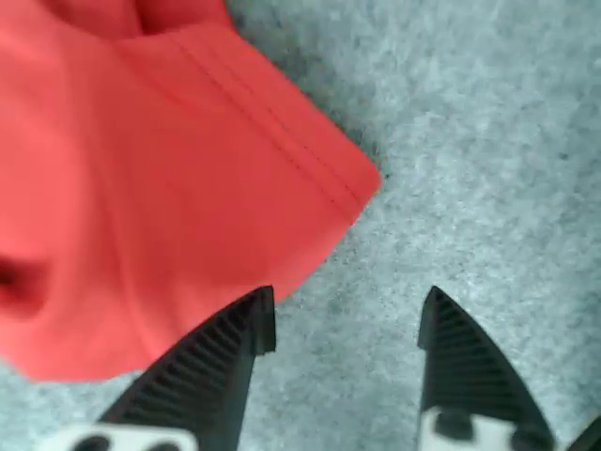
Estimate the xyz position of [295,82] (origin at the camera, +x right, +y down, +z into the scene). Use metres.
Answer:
(-0.001, -0.052, 0.153)

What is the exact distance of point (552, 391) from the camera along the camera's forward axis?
18.7 centimetres

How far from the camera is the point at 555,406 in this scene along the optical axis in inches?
7.47

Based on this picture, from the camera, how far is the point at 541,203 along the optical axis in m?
0.162

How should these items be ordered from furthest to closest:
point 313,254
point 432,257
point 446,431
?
point 432,257
point 313,254
point 446,431

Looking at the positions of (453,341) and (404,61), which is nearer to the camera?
(453,341)

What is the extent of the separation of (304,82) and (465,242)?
0.288 ft

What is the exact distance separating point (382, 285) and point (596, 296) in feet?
0.286

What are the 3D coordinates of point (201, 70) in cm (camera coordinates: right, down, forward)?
(-3.0, -4.7, 12.9)

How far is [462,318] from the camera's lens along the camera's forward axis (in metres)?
0.108

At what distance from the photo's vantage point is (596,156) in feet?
0.513

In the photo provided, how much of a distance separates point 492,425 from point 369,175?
0.291 ft

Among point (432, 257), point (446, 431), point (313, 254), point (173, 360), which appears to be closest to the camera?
point (446, 431)

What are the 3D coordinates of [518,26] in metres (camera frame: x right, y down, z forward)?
(0.075, -0.069, 0.146)

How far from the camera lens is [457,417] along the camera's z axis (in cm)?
7.7

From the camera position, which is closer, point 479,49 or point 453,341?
point 453,341

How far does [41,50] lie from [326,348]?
146 mm

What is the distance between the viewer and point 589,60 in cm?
14.8

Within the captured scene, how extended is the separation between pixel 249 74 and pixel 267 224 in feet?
0.155

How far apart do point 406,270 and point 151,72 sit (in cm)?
11.7

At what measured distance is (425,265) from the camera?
171mm

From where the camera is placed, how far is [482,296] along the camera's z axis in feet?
0.572

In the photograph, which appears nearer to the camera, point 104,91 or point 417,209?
point 104,91
